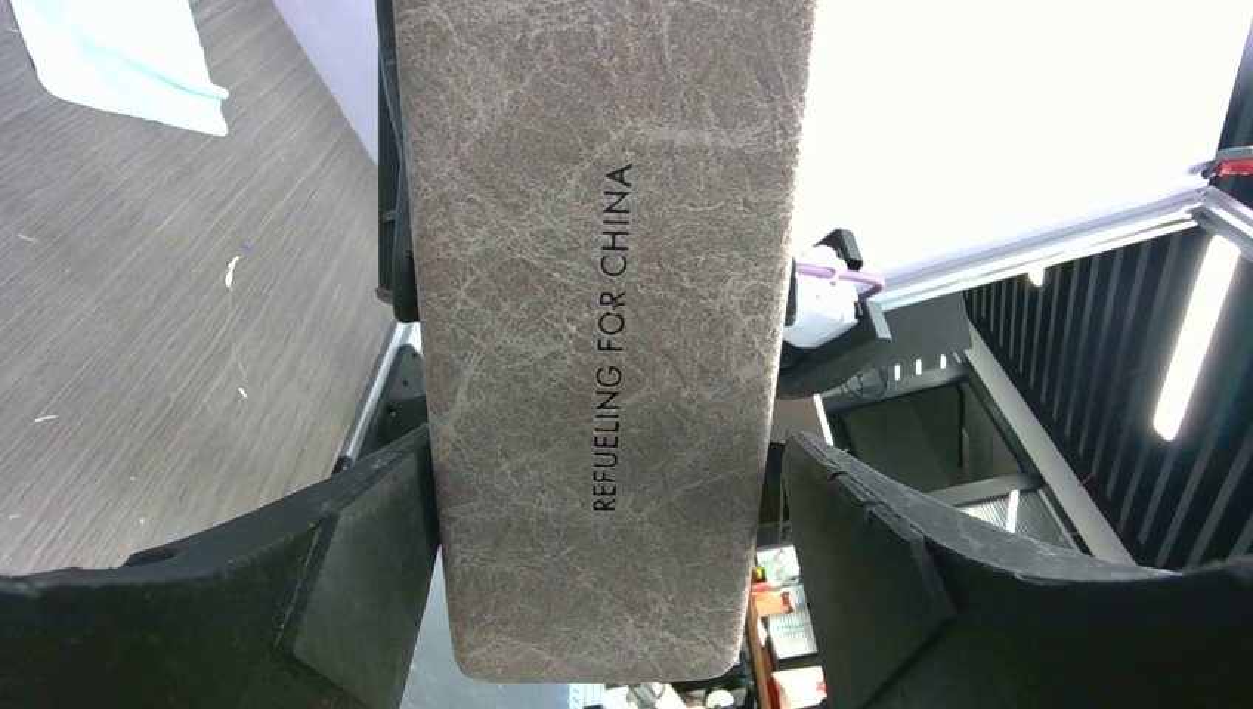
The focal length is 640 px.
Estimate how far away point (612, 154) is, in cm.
10.3
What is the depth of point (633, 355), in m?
0.116
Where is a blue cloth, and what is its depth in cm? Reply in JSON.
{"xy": [115, 52], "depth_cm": 40.8}
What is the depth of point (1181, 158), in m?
0.772
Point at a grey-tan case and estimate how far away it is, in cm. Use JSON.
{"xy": [602, 111], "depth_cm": 10.1}
